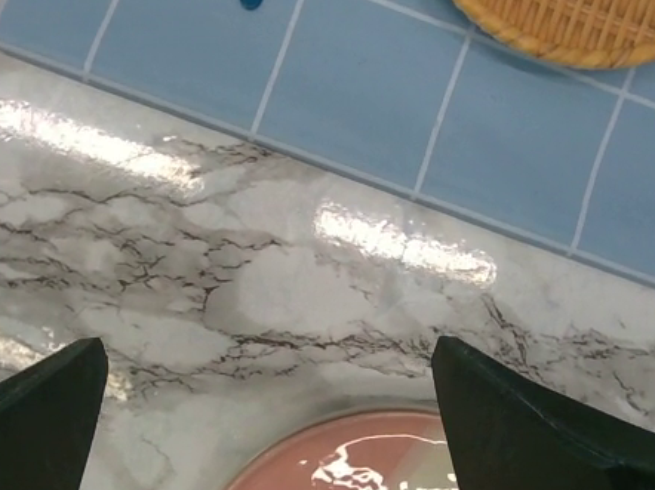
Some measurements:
[request] I'm checking: the surface at 396,12 further than 20 cm from the camera?
[reply] Yes
[request] Please verify whether the lens is less than 16 cm from the surface at 514,162.
[reply] No
[request] How far are the surface at 347,459 and the surface at 514,162 from each other? Answer in cm. Round it.
[reply] 17 cm
